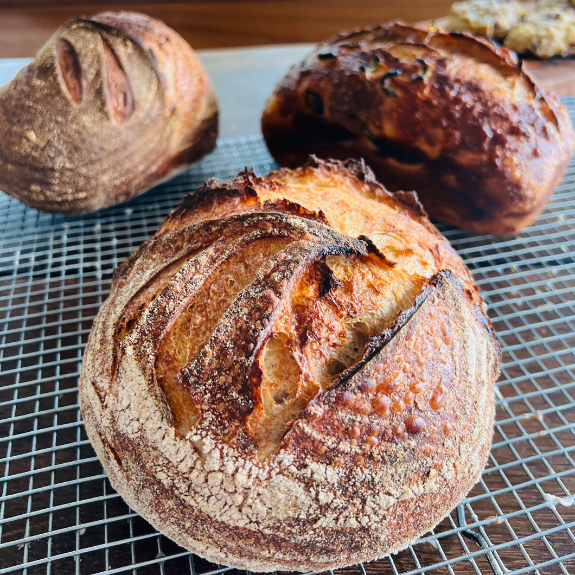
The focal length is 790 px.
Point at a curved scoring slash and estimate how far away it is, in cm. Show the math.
Pixel: (115, 86)
Edge pixels: (103, 38), (123, 121)
Apparent size = √((123 - 103)² + (121 - 38)²) = 85 px
Actual size ≈ 6.1 cm
Depth = focal length · actual size / apparent size = 790 · 6.1 / 85 = 56.7 cm
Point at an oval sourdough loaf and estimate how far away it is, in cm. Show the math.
Pixel: (293, 372)
Edge pixels: (103, 461), (473, 286)
Apparent size = √((473 - 103)² + (461 - 286)²) = 409 px
Actual size ≈ 20.3 cm
Depth = focal length · actual size / apparent size = 790 · 20.3 / 409 = 39.2 cm
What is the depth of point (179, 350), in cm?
39.7
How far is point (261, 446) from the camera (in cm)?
37.3
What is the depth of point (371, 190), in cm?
48.9
